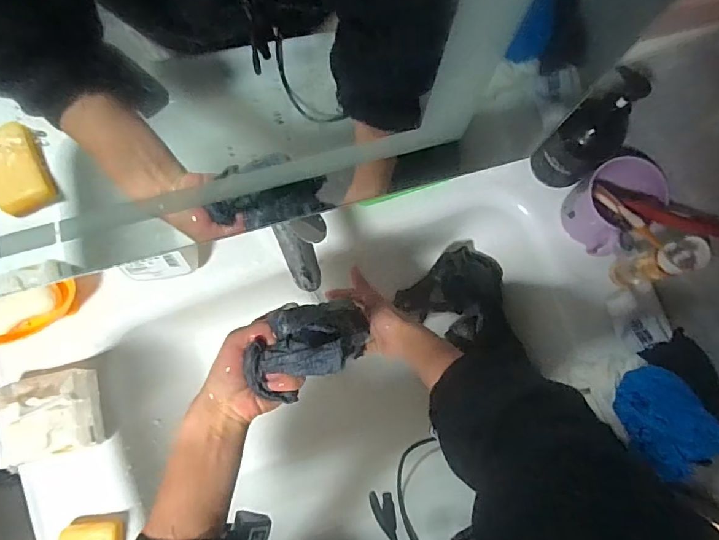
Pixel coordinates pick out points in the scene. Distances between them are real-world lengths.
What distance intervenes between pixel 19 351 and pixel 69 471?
6.21 inches

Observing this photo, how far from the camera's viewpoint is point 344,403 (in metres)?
0.675

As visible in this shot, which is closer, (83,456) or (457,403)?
(457,403)

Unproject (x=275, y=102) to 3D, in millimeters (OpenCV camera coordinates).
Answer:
(-115, -230, 654)

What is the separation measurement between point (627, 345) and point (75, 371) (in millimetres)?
650

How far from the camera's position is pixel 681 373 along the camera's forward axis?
0.543 meters

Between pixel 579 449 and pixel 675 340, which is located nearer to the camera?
pixel 579 449

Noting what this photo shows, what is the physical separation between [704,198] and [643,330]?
0.173 meters

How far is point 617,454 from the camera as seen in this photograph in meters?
0.364

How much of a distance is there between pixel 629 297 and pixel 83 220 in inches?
27.79

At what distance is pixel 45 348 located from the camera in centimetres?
58.8

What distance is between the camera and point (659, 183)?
52.3 centimetres

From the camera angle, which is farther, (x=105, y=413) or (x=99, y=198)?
(x=99, y=198)

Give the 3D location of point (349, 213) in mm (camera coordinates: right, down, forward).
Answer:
(-13, -72, 605)

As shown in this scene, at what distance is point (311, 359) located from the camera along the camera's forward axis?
1.293 ft

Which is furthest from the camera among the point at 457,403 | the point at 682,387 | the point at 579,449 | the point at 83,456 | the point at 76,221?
the point at 76,221

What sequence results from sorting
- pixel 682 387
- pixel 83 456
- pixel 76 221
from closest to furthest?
pixel 682 387 → pixel 83 456 → pixel 76 221

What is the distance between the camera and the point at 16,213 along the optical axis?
0.583 meters

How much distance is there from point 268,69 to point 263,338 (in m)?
0.393

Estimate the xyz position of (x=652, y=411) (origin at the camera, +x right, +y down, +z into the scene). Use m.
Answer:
(0.320, 0.154, 0.512)

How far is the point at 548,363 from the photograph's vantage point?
61.9 centimetres

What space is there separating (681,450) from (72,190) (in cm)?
78.7

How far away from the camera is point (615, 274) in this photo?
1.927 ft
